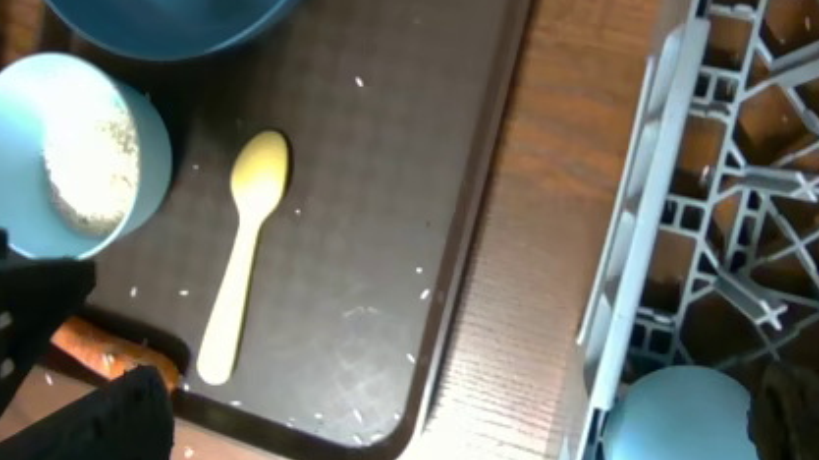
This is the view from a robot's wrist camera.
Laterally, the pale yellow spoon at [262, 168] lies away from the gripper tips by 0.113 metres to the left.
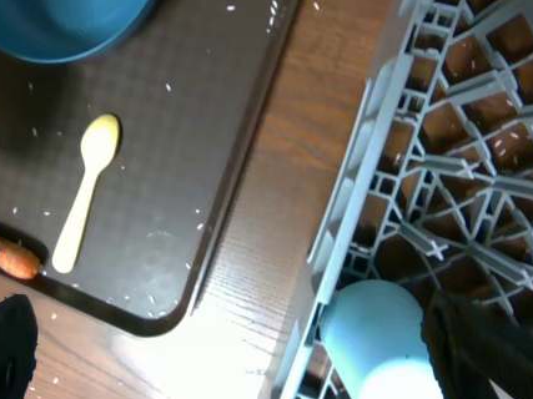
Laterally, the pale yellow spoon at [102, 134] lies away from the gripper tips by 0.112 metres to the left.
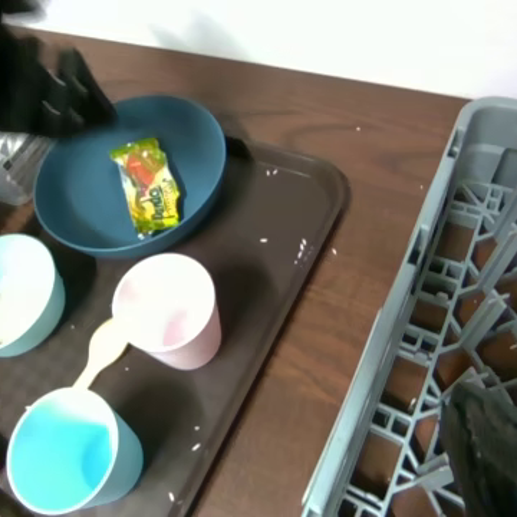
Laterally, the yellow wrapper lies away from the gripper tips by 0.057 metres to the left.
